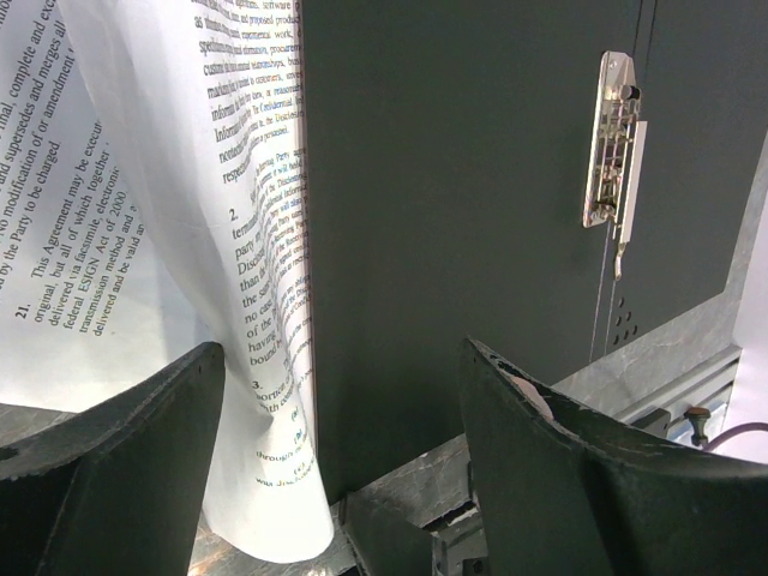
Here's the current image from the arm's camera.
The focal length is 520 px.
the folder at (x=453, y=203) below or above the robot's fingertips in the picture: above
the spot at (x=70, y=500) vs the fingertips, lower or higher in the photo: lower
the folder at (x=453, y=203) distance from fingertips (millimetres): 120
